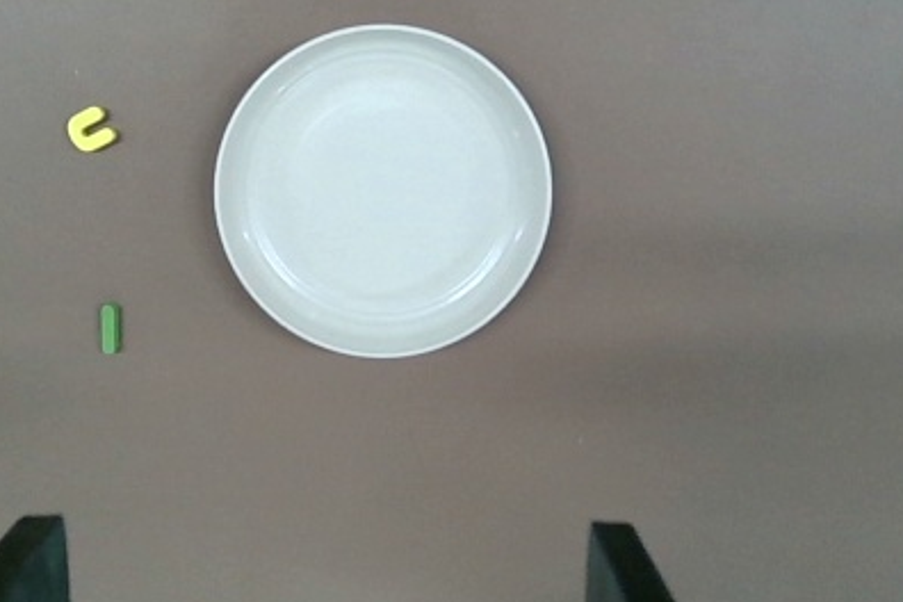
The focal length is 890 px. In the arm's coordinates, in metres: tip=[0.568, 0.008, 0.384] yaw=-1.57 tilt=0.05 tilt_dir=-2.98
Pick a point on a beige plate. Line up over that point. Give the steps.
Beige plate: pixel (384, 190)
Going straight down, the gripper lands at: (364, 216)
Error right in the image ≈ 0.012 m
Error up in the image ≈ 0.016 m
Image right, in the arm's axes = (cos(yaw), sin(yaw)) = (cos(-1.57), sin(-1.57)) = (0.001, -1.000)
Image up, in the arm's axes = (-sin(yaw), cos(yaw)) = (1.000, 0.001)
Move = error right × image right + error up × image up = 0.012 × (0.001, -1.000) + 0.016 × (1.000, 0.001) = (0.016, -0.012) m
New position = tip + move = (0.568, 0.008) + (0.016, -0.012) = (0.584, -0.004) m
Distance to move = √(0.016² + (-0.012)²) = 0.02000 m
Lined up before the move (within 0.02 m)? 0.02000 ≥ 0.02, so no
